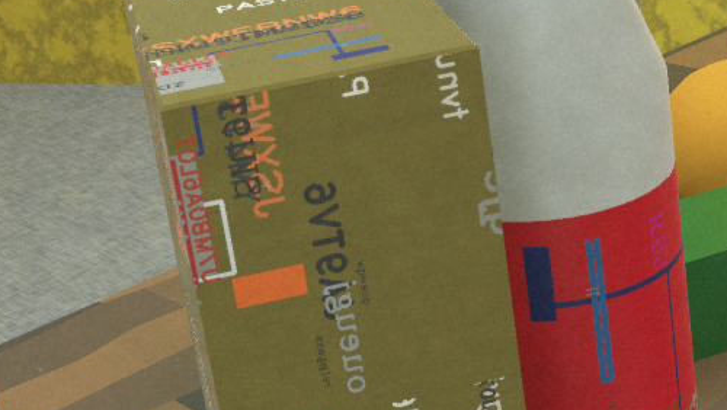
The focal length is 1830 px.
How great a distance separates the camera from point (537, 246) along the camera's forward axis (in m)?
0.411

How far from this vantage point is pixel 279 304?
348 mm

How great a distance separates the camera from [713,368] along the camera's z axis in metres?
0.571

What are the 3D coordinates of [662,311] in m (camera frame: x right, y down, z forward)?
(0.070, 0.025, 0.426)

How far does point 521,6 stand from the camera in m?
0.398

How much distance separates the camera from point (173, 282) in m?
0.694

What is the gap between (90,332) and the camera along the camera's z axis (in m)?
0.664

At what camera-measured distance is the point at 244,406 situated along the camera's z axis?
35.5cm

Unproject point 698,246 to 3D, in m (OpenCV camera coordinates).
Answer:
(0.105, 0.013, 0.573)

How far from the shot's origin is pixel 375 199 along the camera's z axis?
13.57 inches

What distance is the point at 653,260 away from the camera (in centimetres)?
42.0

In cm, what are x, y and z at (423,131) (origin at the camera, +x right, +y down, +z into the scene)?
(1.1, -1.4, 34.2)
